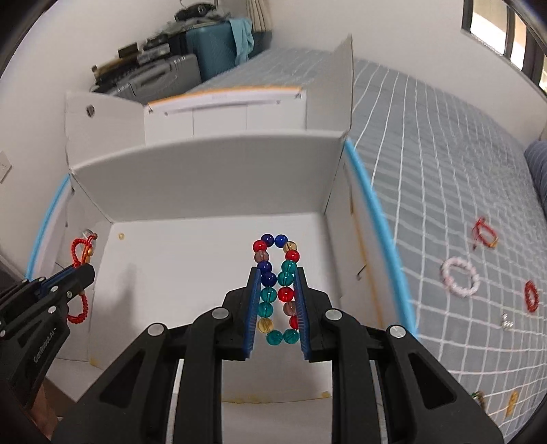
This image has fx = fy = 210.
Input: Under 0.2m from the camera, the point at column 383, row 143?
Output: no
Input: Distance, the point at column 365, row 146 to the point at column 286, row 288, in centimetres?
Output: about 37.3cm
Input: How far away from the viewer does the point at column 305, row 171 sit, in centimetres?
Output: about 21.2cm
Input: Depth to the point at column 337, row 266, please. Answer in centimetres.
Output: about 22.1cm
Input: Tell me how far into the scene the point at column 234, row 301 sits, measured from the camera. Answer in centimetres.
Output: about 8.5cm
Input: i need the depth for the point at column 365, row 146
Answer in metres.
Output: about 0.386m
